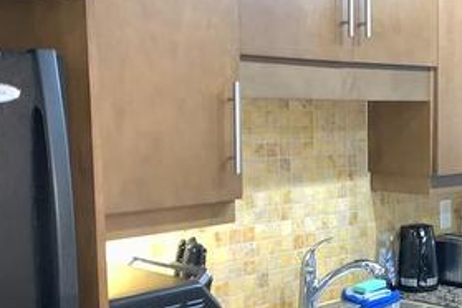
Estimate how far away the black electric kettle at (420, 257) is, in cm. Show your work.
Endpoints: (417, 223), (417, 291)
Physical size ≈ 24.6 cm
Apparent size = 291 - 223 = 68 px
Focal length ≈ 710 px
Distance from the camera = focal length · physical size / apparent size = 710 · 24.6 / 68 = 256.9 cm
